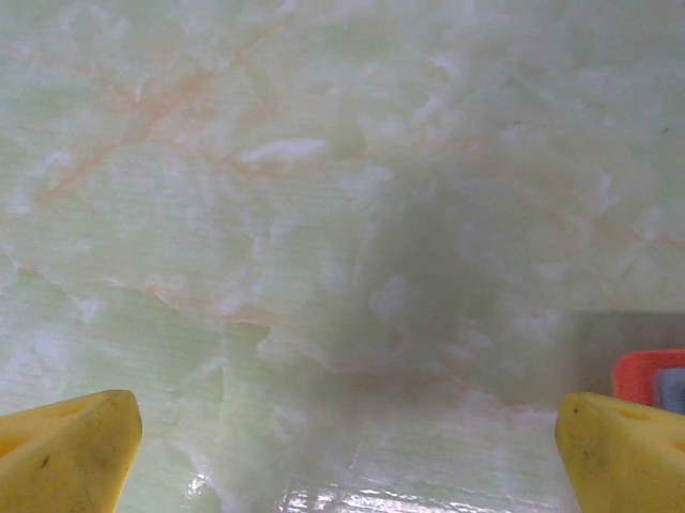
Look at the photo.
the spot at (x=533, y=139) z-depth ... 15 centimeters
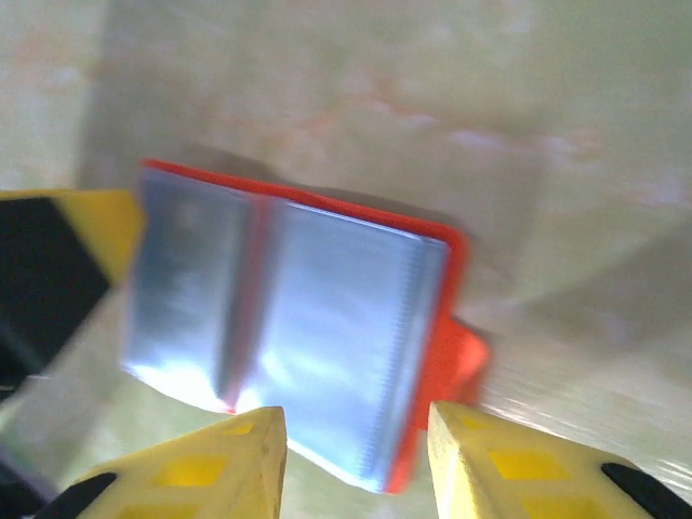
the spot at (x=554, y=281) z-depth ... 13 centimeters
